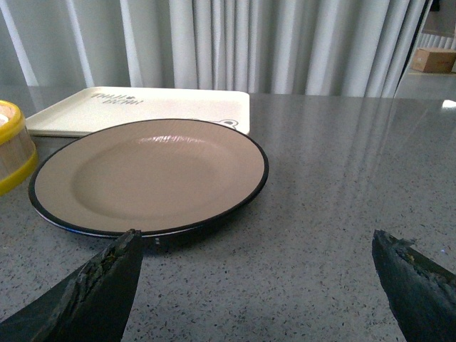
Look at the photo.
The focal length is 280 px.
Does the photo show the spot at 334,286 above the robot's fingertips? No.
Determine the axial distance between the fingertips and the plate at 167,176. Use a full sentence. Along where the gripper points, the separation between its tips and the plate at 167,176 is 20.1 centimetres.
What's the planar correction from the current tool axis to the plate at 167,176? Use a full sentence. To center the plate at 167,176 on the tool axis, the gripper moves 7.8 centimetres to the left and 9.3 centimetres down.
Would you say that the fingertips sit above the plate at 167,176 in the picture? No.
